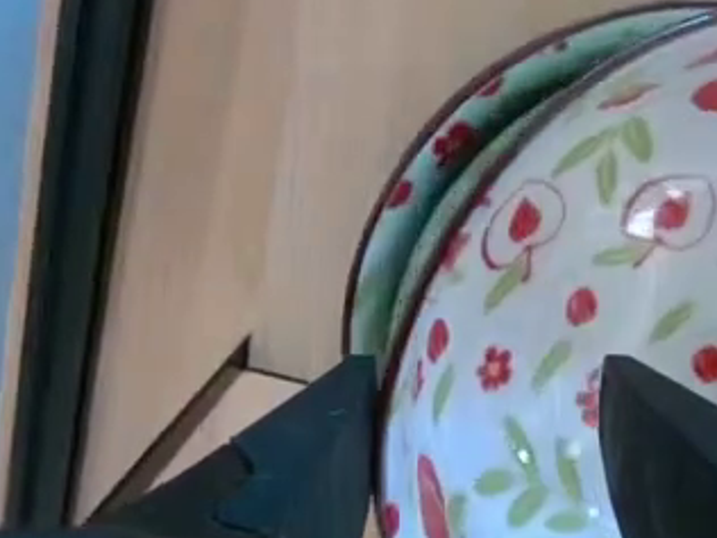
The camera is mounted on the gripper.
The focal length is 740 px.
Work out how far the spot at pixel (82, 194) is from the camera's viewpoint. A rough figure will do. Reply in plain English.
0.26 meters or so.
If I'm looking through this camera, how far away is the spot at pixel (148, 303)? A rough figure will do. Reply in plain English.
I'd say 0.27 meters.
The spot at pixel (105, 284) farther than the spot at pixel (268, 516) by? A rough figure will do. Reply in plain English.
Close to 0.21 meters.
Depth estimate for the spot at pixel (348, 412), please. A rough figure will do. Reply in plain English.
The depth is 0.08 meters.
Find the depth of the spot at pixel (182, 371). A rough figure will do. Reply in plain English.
Around 0.28 meters.
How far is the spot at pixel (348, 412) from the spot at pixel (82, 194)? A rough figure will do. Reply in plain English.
About 0.20 meters, straight-line.
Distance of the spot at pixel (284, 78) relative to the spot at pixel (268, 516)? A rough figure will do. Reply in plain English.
Close to 0.20 meters.
